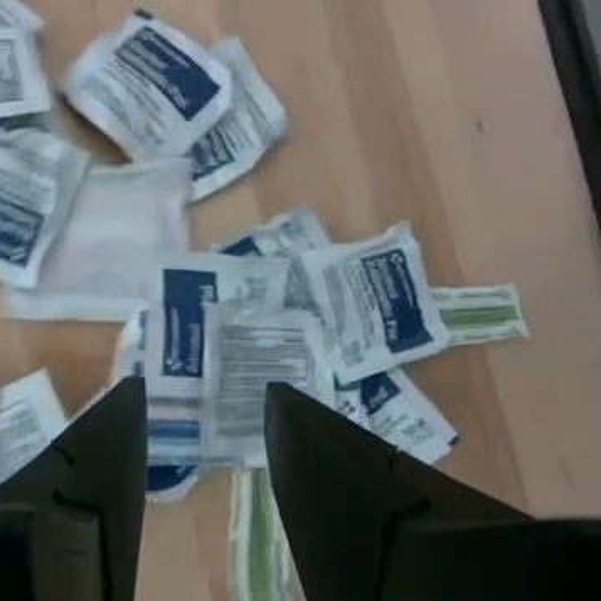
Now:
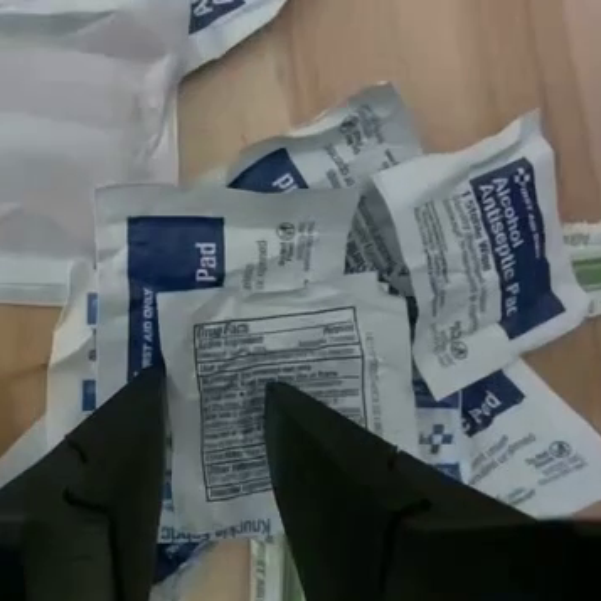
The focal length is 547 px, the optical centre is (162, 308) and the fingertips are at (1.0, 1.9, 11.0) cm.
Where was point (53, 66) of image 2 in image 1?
[124, 197]
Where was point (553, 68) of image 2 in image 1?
[426, 199]
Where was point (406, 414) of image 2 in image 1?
[330, 395]
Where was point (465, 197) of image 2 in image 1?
[357, 267]
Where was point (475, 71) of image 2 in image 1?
[371, 199]
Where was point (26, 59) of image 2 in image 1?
[110, 194]
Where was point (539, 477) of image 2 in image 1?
[409, 442]
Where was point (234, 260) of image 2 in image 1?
[222, 295]
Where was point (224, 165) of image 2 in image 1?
[215, 248]
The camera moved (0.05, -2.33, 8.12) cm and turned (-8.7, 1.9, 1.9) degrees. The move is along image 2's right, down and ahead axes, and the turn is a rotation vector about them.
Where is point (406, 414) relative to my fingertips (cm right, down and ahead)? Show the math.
Same point in image 1: (330, 395)
Lens distortion: small
With the camera's turn undone = (330, 395) rotated by (8.7, -1.9, -1.9) degrees = (310, 306)
Shift in y = 306 - 414 = -108 px
Pixels from centre = 306 - 308 = -2 px
Depth = (focal length × move down - pixels from centre × move ahead) / shift = (547 × (-2.33) - (-2) × 8.12) / (-108) = (-1274.51 - (-16.24)) / (-108) = -1258.27 / (-108) = 11.7 cm
Right of the camera = (x - centre x) × depth / focal length = (406 - 162) × 11.7 / 547 = 5.2 cm
Down from the camera = (y - centre y) × depth / focal length = (414 - 308) × 11.7 / 547 = 2.3 cm
From the fingertips = (right, down, depth) - fingertips = (5.2, 2.3, 11.7) - (1.0, 1.9, 11.0) = (4.2, 0.4, 0.7) cm
Between the fingers? maybe
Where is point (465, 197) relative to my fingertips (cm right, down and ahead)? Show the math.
Same point in image 1: (357, 267)
Lens distortion: small
With the camera's turn undone = (357, 267) rotated by (8.7, -1.9, -1.9) degrees = (338, 177)
Shift in x = 338 - 465 = -127 px
Pixels from centre = 338 - 162 = 176 px
Depth = (focal length × move right - pixels from centre × move ahead) / shift = (547 × 0.05 - 176 × 8.12) / (-127) = (27.35 - 1429.12) / (-127) = -1401.77 / (-127) = 11.0 cm
Right of the camera = (x - centre x) × depth / focal length = (465 - 162) × 11.0 / 547 = 6.1 cm
Down from the camera = (y - centre y) × depth / focal length = (197 - 308) × 11.0 / 547 = -2.2 cm
From the fingertips = (right, down, depth) - fingertips = (6.1, -2.2, 11.0) - (1.0, 1.9, 11.0) = (5.1, -4.1, 0.0) cm
Between the fingers? no
